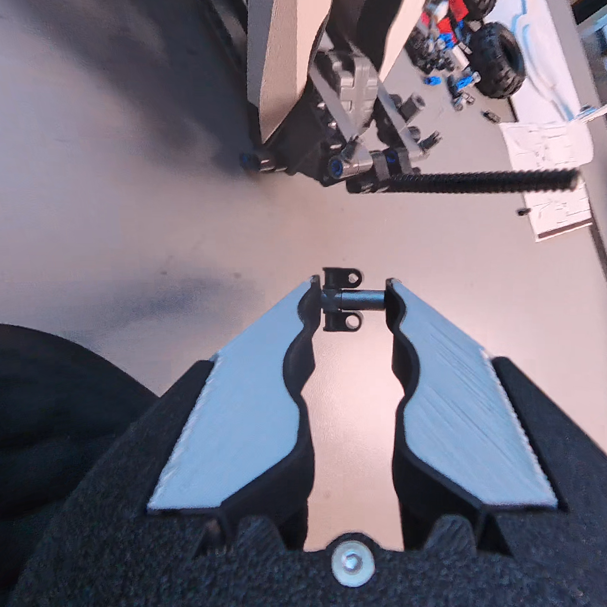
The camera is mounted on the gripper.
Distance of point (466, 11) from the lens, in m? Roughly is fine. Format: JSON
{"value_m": 0.28}
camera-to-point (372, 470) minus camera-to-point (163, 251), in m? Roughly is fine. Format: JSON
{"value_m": 0.02}
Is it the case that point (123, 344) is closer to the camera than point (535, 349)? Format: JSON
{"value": true}
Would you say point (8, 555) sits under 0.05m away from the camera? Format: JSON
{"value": false}
